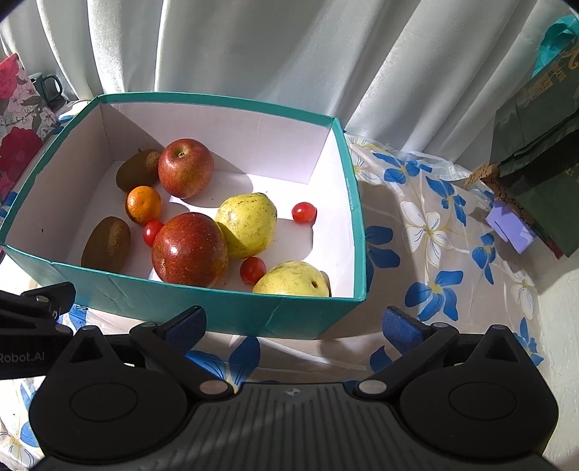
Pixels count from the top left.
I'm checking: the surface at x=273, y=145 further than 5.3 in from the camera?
yes
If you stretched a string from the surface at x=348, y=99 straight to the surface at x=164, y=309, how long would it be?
About 41.0 cm, straight-line.
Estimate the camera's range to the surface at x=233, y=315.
17.8 cm.
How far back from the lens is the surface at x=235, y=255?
Estimated at 24.6 cm.
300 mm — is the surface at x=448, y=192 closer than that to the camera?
no
